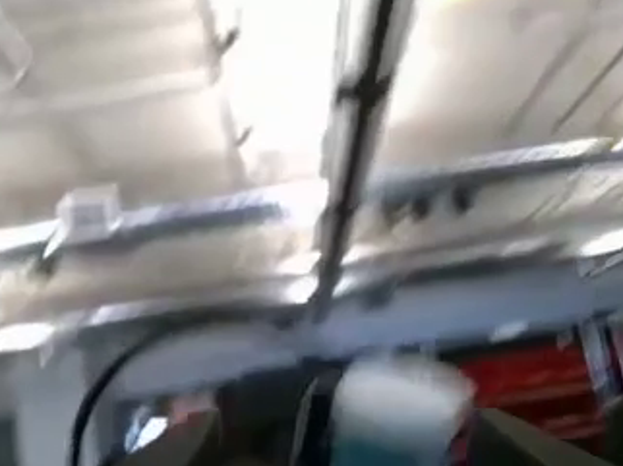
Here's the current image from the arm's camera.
Q: aim check on the blue bottle, tolerance 0.01 m
A: No
Q: How far must I push the gripper forward so the fingertips line up with the blue bottle? Round it. Tell me briefly.
A: 0.03 m along the approach axis.
